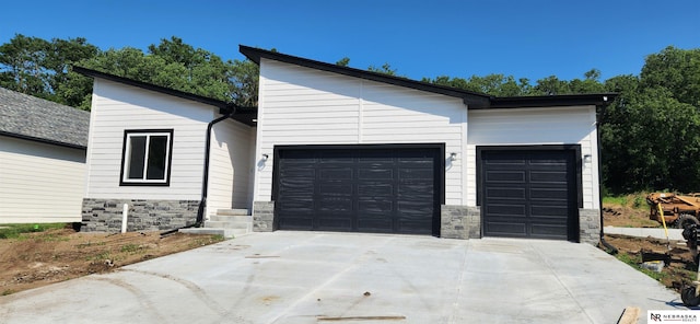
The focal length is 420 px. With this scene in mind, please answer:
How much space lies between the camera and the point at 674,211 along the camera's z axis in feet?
51.2

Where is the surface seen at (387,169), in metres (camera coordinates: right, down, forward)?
(1.01, 0.19, 11.22)

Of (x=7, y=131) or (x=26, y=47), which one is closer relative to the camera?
(x=7, y=131)

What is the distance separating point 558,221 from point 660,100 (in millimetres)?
22758

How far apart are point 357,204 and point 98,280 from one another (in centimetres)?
644

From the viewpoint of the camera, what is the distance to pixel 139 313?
462 cm

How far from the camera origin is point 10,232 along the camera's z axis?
1146 centimetres

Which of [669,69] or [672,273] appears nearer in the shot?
[672,273]

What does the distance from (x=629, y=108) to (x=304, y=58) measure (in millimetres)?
25827

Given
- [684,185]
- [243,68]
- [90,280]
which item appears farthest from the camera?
[243,68]

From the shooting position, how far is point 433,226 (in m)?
10.8

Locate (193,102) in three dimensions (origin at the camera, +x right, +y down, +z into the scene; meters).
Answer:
(-4.60, -1.75, 12.31)

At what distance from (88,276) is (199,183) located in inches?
217

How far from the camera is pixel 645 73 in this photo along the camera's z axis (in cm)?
3219

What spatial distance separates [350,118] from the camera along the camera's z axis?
11.4 m

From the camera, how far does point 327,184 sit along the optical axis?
1157cm

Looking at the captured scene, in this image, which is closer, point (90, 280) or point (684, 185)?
point (90, 280)

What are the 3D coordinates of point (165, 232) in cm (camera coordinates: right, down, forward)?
(-491, 188, 1118)

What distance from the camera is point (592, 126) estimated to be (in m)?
10.6

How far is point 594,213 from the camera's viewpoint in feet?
33.9

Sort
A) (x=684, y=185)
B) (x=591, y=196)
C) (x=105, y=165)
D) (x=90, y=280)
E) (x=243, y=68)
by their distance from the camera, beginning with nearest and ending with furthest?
1. (x=90, y=280)
2. (x=591, y=196)
3. (x=105, y=165)
4. (x=684, y=185)
5. (x=243, y=68)

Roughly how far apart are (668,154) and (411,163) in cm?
2496

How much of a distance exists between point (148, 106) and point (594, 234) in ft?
41.8
